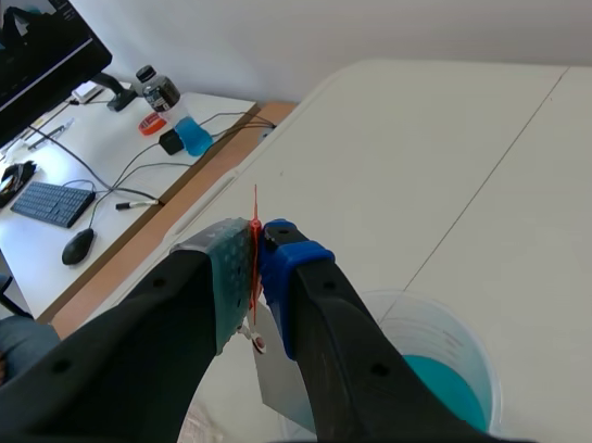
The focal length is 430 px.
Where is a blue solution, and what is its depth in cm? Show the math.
Location: (197, 139)
Opposite edges: (178, 123), (205, 150)
Size in the image = sqrt((205 - 178)^2 + (150 - 123)^2) = 38 px
Real size: about 8.5 cm
Distance from the camera = focal length * real size / size in the image = 430 * 8.5 / 38 = 96.2 cm
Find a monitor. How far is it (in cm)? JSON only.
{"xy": [21, 49], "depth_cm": 112.2}
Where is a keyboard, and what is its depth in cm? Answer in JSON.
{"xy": [47, 202], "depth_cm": 118.6}
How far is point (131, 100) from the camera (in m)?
1.468
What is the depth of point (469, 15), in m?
0.554
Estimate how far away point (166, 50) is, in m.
1.225
